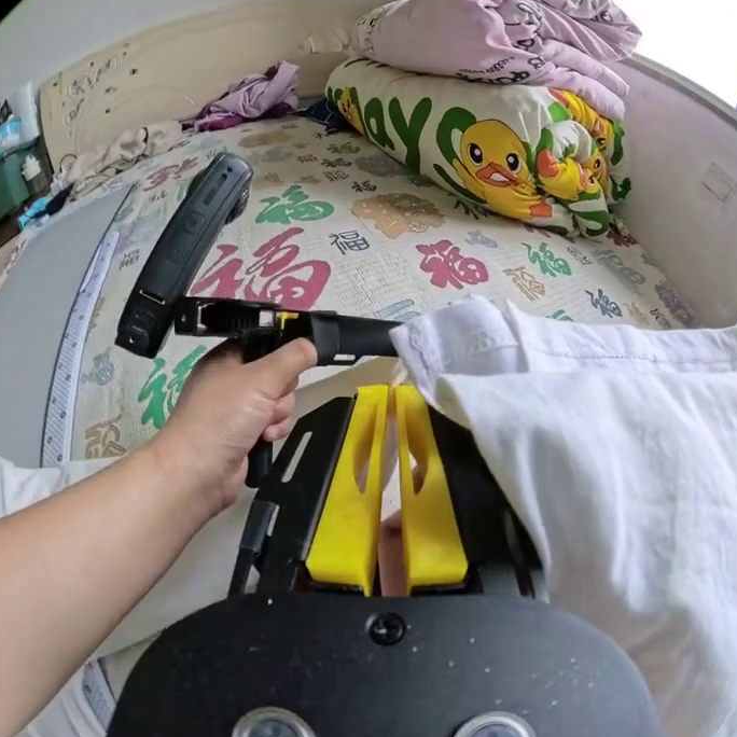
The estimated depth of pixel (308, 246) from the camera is 560 mm.
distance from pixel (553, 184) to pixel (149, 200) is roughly 1092 mm
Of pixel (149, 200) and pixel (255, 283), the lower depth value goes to pixel (255, 283).
